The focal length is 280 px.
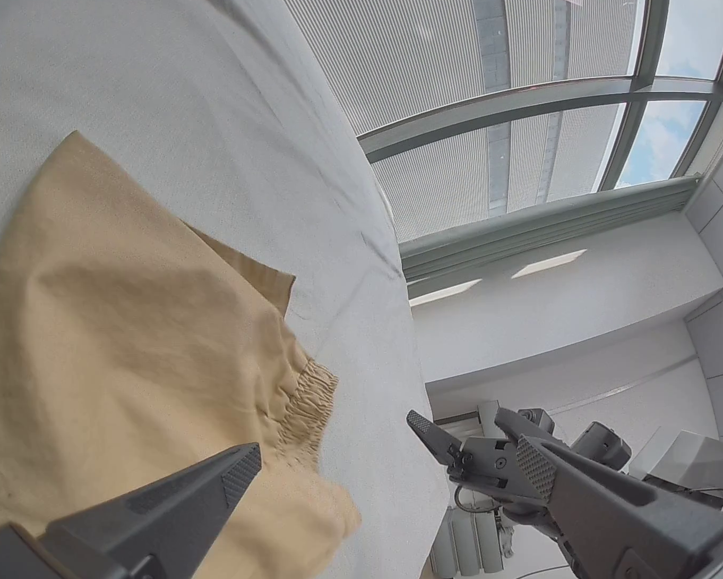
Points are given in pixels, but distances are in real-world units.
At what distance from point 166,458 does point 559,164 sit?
196.0 centimetres

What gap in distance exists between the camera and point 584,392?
1857 millimetres

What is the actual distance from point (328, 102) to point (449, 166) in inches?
31.18

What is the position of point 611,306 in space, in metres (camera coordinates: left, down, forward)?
(-1.744, 0.097, 1.474)

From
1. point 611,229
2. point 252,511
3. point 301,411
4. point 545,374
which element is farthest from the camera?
point 545,374

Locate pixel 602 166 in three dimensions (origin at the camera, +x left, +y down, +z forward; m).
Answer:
(-1.583, -0.857, 1.352)

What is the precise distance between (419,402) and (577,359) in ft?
7.02

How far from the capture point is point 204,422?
0.417ft

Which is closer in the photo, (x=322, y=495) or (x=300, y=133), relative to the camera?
(x=322, y=495)

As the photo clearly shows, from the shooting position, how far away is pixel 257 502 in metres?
0.11

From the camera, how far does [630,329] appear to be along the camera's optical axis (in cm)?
148.6

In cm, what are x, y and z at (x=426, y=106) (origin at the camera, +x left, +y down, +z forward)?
(-29.5, -88.1, 116.0)

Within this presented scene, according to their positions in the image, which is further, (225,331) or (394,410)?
(394,410)

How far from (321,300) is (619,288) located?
2209 mm

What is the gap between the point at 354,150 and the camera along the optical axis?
98.9 cm

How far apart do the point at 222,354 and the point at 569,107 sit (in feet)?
5.41

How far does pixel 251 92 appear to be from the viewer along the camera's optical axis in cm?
32.3

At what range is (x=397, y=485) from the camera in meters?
0.41

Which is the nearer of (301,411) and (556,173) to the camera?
(301,411)

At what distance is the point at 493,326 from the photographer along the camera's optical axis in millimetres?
1808

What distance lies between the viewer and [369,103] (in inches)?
44.40

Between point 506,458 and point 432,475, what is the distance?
0.62 m

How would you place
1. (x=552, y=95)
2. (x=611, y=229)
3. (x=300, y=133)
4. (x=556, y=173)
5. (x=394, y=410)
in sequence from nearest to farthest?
(x=300, y=133) < (x=394, y=410) < (x=552, y=95) < (x=556, y=173) < (x=611, y=229)
